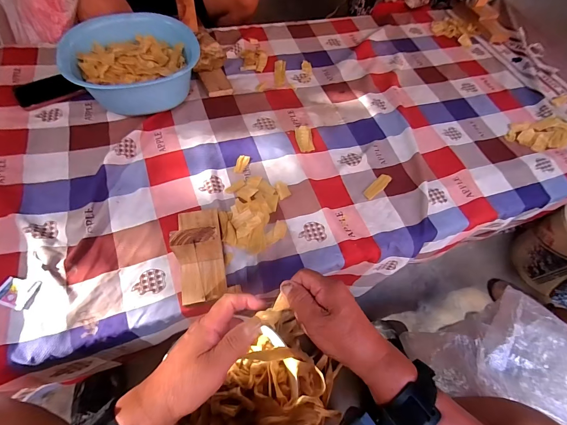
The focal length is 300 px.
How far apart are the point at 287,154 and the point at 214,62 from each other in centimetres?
30.3

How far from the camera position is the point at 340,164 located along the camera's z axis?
632 millimetres

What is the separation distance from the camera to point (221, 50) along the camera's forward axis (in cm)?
70.8

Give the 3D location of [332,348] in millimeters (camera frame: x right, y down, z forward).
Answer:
(48, 136, 295)

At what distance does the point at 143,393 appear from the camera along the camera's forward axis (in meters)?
0.282

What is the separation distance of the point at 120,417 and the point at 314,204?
0.421 meters

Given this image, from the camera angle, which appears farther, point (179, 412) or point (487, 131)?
point (487, 131)

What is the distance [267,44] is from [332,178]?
462 mm

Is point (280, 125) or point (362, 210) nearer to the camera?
point (362, 210)

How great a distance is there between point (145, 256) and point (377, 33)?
0.890 meters

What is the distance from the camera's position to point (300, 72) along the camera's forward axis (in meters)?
0.774

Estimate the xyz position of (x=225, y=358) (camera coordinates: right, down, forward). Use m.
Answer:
(-0.057, 0.143, 0.291)

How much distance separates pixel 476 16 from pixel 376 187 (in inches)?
30.90

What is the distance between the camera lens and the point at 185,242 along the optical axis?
0.418 m

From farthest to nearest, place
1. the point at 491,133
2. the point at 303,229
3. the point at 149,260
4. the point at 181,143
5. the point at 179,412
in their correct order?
the point at 491,133 > the point at 181,143 > the point at 303,229 > the point at 149,260 > the point at 179,412

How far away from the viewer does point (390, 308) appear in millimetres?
849

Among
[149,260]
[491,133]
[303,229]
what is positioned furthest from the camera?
[491,133]

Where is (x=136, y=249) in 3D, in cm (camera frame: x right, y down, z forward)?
(-25.0, 6.3, 50.4)

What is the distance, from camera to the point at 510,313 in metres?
0.552

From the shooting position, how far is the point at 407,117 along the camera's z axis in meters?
0.713

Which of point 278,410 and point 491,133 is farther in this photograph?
point 491,133

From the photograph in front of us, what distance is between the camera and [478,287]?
35.32 inches

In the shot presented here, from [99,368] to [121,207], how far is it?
11.22 inches
